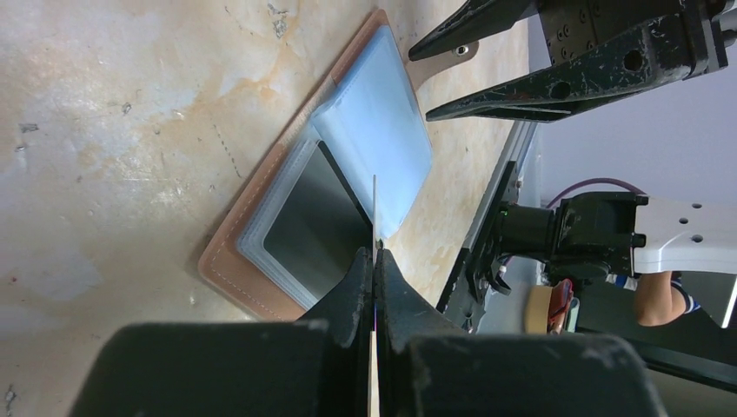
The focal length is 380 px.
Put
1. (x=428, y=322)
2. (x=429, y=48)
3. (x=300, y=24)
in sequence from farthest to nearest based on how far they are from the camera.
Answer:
(x=429, y=48), (x=300, y=24), (x=428, y=322)

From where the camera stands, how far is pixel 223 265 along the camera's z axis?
131mm

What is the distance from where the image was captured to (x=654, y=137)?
0.618 m

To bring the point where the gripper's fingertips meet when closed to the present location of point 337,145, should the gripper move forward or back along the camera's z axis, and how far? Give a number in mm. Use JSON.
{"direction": "forward", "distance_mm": 19}

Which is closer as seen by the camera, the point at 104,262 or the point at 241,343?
the point at 241,343

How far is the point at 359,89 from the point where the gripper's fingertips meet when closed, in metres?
0.079

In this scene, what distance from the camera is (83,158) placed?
0.095 meters

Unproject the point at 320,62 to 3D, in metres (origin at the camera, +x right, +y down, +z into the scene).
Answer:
(-0.024, -0.065, 0.167)

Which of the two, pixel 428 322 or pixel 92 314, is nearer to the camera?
pixel 428 322

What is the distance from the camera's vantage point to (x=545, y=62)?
615mm

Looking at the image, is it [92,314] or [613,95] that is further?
[613,95]

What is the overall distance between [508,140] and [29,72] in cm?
50.3

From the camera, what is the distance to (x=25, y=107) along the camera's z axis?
0.277ft

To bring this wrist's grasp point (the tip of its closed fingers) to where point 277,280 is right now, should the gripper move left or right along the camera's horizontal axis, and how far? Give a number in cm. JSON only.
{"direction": "left", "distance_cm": 3.8}

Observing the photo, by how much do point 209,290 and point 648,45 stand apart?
176 millimetres

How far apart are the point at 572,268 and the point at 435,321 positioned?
369mm

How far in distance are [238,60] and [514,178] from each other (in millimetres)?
461

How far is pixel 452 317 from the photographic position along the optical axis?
0.376 m

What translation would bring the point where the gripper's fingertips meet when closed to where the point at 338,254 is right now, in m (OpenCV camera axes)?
(-0.017, 0.002, 0.027)

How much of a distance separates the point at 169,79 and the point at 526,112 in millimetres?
182

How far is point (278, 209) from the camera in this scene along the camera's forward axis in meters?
0.140

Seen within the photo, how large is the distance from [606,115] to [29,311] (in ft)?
2.435

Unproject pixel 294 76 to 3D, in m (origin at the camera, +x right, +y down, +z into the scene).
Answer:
(-0.033, -0.055, 0.155)

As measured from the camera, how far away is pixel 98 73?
96 millimetres

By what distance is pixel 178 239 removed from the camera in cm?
12.0

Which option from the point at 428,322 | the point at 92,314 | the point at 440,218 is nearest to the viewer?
the point at 428,322

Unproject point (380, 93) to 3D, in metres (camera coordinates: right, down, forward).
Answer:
(0.003, -0.058, 0.190)
